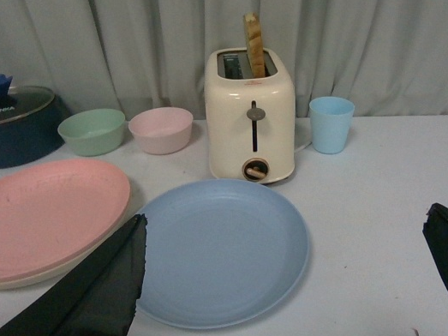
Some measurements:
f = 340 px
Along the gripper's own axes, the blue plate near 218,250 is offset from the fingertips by 4 cm left, 26 cm down and 22 cm forward.
